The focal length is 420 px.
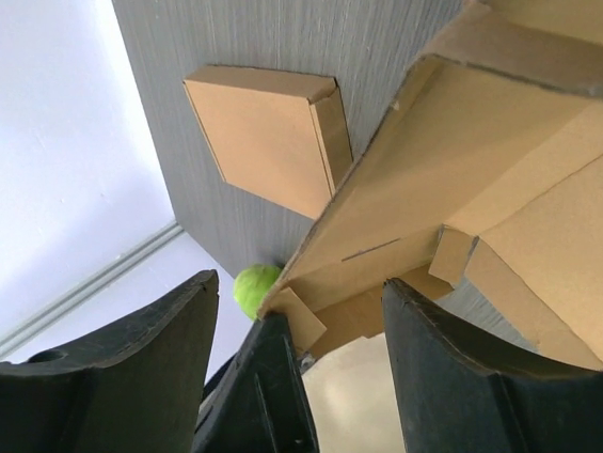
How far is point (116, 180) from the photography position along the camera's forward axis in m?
0.763

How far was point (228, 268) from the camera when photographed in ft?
2.798

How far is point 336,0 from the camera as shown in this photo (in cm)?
28.6

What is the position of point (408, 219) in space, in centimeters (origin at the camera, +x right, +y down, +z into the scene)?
(6.5, -0.4, 25.4)

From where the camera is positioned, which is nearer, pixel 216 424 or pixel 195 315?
pixel 195 315

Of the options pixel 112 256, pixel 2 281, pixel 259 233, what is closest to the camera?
pixel 259 233

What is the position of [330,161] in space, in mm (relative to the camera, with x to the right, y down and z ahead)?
(24, -53, 348)

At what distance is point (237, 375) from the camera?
0.758 feet

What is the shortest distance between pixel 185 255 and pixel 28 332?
338 millimetres

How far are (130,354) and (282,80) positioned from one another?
31.3 centimetres

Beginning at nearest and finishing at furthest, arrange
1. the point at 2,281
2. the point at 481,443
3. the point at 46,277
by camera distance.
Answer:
the point at 481,443 → the point at 2,281 → the point at 46,277

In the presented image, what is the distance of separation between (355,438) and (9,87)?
1.921 ft

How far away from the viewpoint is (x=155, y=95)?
606 mm

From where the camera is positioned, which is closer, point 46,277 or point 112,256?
point 46,277

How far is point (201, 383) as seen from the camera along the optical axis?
130 millimetres

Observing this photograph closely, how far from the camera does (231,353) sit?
843 mm

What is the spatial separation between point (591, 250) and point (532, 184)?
54 millimetres

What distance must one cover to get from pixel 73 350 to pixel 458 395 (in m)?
0.074

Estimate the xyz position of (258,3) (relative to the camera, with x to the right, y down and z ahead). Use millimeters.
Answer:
(-35, -181, 343)

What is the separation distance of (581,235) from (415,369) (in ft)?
0.662

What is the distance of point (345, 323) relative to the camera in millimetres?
286

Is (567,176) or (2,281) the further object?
(2,281)

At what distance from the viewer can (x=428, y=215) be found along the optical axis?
0.264m
